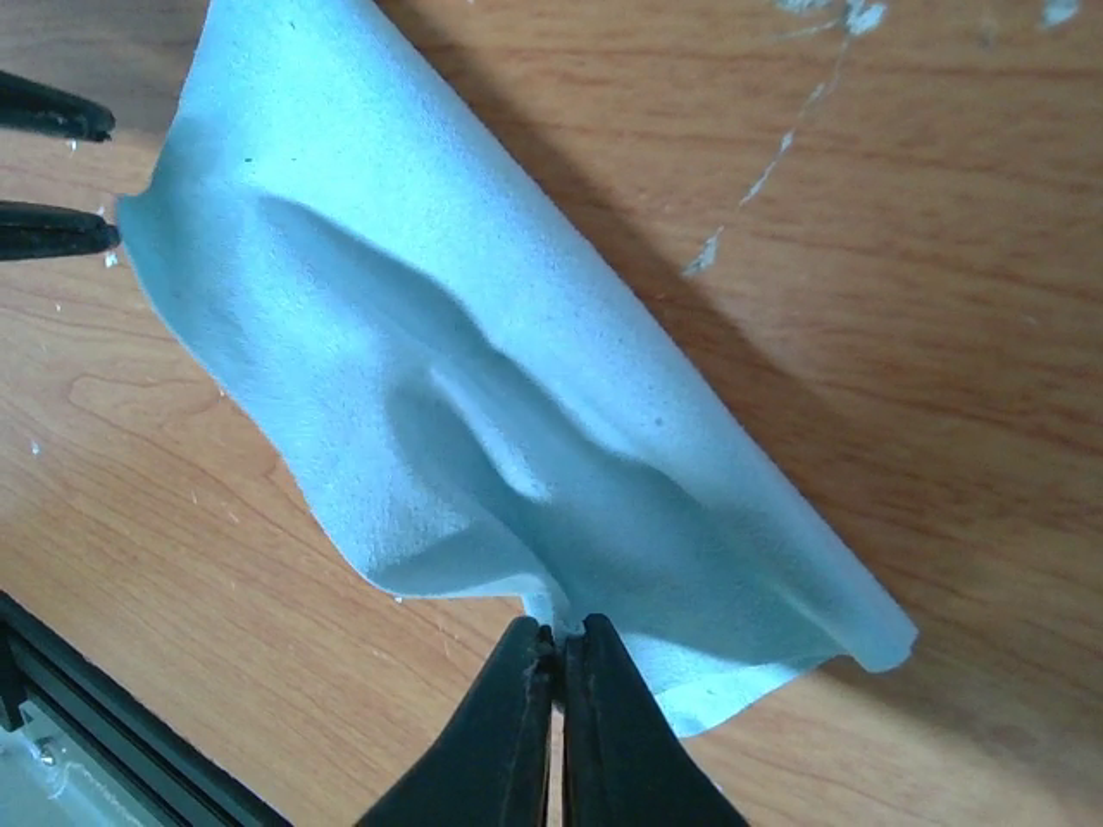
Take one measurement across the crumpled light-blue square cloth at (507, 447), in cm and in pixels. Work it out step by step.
True size ≈ 13.9 cm
Edges: (188, 72), (734, 714)
Size in the image = √((734 - 188)² + (714 - 72)²) = 843 px
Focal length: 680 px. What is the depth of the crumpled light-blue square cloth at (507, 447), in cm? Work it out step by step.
Depth = focal length × true size / size in the image = 680 × 13.9 / 843 = 11.2 cm
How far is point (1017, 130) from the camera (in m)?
0.06
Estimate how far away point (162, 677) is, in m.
0.23
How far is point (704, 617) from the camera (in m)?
0.10
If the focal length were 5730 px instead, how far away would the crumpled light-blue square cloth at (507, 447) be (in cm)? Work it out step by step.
Depth = focal length × true size / size in the image = 5730 × 13.9 / 843 = 94.5 cm
